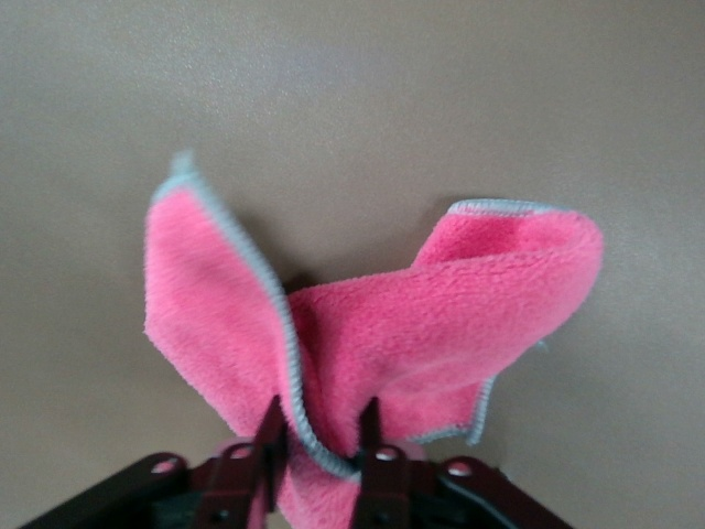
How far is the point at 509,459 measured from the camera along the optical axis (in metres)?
0.187

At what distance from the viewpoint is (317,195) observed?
0.170 metres

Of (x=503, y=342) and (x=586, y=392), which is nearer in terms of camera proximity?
(x=503, y=342)

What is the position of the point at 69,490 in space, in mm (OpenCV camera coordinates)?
(-129, 102, 191)

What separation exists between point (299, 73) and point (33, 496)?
219 millimetres

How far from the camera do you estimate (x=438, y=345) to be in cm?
13.8

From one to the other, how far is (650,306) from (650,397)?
0.132ft

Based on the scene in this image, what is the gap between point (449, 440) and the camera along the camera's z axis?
0.185 meters

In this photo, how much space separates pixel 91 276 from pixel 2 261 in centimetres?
3.7

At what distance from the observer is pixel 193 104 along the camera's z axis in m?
0.164

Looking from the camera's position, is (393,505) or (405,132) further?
(405,132)

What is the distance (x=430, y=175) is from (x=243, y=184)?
0.074 m

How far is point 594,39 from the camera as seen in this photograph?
0.160 m

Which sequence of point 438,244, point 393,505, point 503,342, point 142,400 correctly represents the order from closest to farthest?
point 393,505
point 503,342
point 438,244
point 142,400

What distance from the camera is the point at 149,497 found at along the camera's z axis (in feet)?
0.328

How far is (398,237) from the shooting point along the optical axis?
0.172m

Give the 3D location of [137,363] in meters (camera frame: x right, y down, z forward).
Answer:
(-0.093, 0.041, 0.181)

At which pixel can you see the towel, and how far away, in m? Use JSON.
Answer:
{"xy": [441, 331], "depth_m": 0.136}
